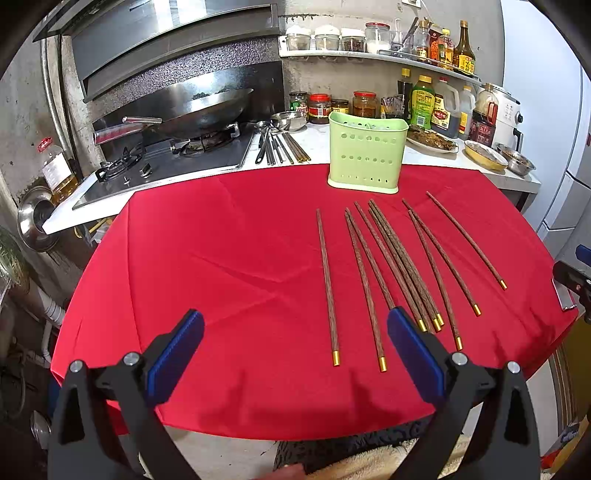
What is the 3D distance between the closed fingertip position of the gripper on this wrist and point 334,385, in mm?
125

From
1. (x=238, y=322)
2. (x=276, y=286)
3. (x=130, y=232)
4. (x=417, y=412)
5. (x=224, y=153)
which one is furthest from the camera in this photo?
(x=224, y=153)

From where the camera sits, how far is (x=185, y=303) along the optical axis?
0.885 ft

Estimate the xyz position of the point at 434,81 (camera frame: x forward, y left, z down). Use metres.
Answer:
(0.605, -0.573, -0.685)

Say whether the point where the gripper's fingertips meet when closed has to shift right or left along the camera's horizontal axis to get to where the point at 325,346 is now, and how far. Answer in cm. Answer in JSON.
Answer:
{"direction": "right", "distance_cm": 3.3}

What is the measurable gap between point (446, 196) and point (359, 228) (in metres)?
0.237

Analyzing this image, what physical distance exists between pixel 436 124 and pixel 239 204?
87.7cm

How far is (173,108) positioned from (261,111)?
35.0cm

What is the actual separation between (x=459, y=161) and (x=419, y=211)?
398mm

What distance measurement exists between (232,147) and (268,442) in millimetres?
689

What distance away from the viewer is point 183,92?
66.6 cm

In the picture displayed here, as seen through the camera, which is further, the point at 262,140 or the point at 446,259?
the point at 262,140

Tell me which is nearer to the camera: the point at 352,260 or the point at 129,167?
the point at 352,260

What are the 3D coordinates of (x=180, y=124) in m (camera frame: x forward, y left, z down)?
(0.478, 0.302, -0.325)

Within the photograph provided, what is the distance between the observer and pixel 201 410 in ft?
0.578

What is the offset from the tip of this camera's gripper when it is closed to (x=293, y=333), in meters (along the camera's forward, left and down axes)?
(0.107, 0.001, 0.058)

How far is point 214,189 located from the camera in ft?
1.488

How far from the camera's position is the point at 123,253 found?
340 millimetres

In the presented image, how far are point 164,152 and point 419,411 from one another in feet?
3.114

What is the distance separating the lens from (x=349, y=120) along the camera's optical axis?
0.395 meters

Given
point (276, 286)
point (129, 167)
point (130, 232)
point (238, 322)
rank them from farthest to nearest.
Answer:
point (129, 167), point (130, 232), point (276, 286), point (238, 322)

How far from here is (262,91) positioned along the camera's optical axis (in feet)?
2.328

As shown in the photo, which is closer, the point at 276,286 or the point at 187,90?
the point at 276,286

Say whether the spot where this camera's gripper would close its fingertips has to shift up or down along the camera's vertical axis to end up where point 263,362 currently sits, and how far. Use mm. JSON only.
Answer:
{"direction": "down", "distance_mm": 84}

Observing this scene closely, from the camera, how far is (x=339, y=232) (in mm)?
342

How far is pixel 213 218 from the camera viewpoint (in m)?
0.386

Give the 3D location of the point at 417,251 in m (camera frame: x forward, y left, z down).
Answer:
(0.305, -0.182, 0.004)
